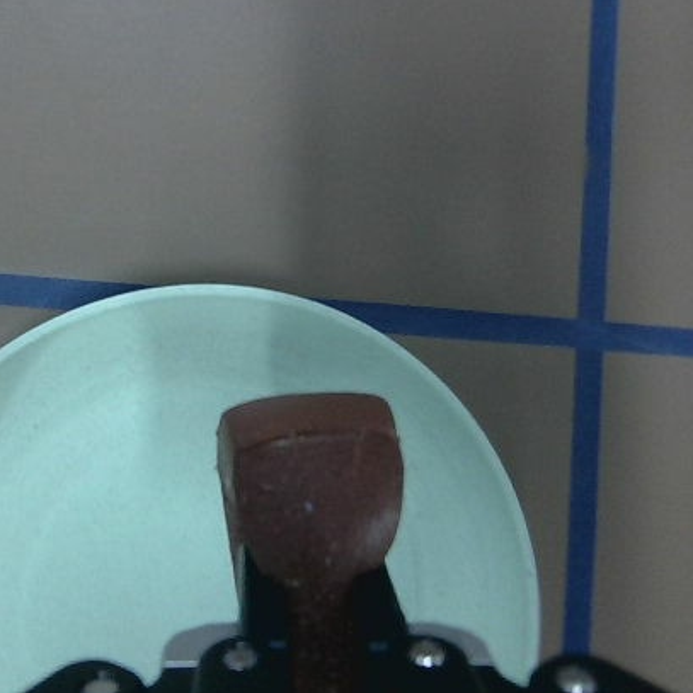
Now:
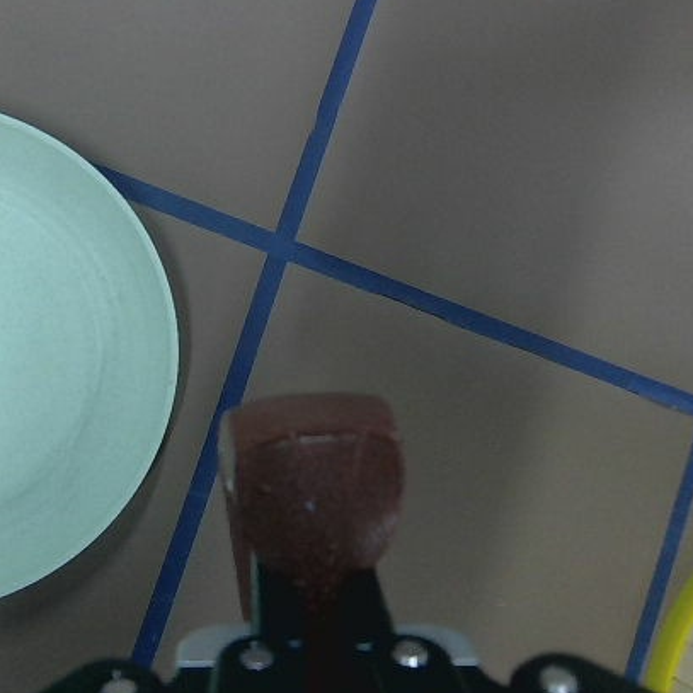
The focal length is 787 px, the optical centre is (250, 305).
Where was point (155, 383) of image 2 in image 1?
[502, 574]
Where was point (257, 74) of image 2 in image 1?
[498, 119]
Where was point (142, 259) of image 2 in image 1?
[442, 417]
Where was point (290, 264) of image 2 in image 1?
[606, 354]
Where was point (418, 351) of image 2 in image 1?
out of view
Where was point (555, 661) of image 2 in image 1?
on the gripper
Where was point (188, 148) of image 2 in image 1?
[438, 244]
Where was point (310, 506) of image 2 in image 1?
moved
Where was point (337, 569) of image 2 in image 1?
on the gripper
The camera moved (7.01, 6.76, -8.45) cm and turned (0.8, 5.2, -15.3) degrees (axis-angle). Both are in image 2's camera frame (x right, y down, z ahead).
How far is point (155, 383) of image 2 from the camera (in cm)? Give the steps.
In image 1: (502, 574)
Lens distortion: small
With the camera's turn undone = (502, 574) rotated by (-0.8, -5.2, 15.3) degrees = (348, 628)
Parallax in y = 628 - 383 = 245 px
Pixels from centre = 628 - 305 = 323 px
Depth = (focal length · move down - pixels from centre · move ahead) / parallax = (787 · 6.76 - 323 · (-8.45)) / 245 = (5320.12 - (-2729.35)) / 245 = 8049.47 / 245 = 32.9 cm
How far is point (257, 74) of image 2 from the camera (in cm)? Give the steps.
In image 1: (498, 119)
Lens distortion: small
With the camera's turn undone = (498, 119) rotated by (-0.8, -5.2, 15.3) degrees = (459, 196)
Parallax in x = 459 - 257 = 202 px
Pixels from centre = 459 - 250 = 209 px
Depth = (focal length · move right - pixels from centre · move ahead) / parallax = (787 · 7.01 - 209 · (-8.45)) / 202 = (5516.87 - (-1766.05)) / 202 = 7282.92 / 202 = 36.1 cm
